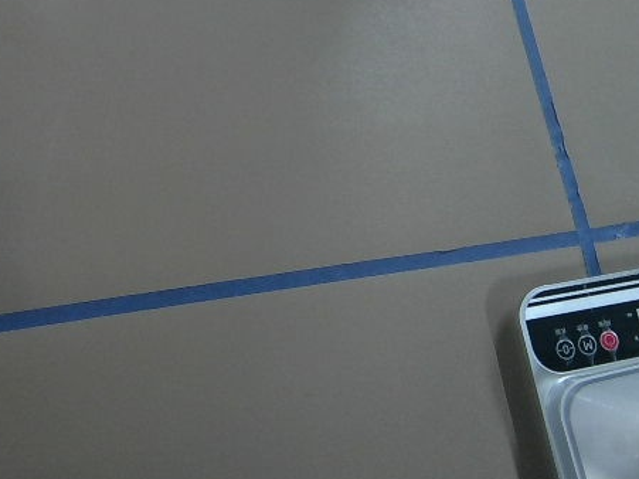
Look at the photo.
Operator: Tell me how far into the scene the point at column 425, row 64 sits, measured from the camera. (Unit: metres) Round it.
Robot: 0.45 m
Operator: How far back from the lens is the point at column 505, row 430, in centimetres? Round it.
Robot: 41 cm
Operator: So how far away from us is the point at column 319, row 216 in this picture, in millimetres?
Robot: 412 mm
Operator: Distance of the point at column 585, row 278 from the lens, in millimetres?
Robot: 419 mm
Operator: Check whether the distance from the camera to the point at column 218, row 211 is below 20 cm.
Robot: nope
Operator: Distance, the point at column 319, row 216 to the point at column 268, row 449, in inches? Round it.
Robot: 6 in
